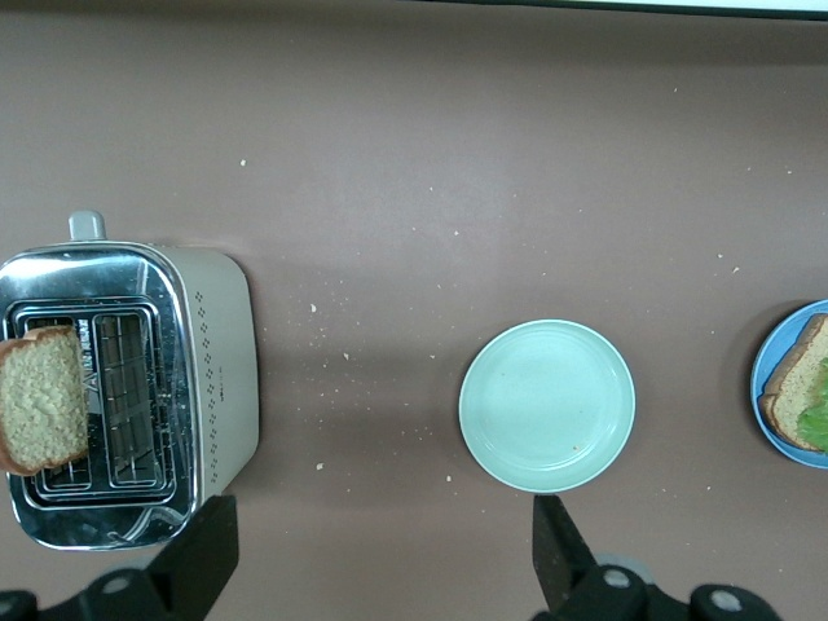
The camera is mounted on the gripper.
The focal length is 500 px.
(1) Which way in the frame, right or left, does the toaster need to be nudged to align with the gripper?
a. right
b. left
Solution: a.
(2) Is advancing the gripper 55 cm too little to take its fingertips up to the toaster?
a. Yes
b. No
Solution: b.
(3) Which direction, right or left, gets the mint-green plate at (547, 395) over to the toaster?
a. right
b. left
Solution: b.
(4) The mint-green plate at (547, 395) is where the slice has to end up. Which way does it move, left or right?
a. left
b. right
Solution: b.
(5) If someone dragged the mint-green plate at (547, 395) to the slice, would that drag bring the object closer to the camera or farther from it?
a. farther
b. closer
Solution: b.
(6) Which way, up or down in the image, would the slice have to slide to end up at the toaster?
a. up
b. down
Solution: a.
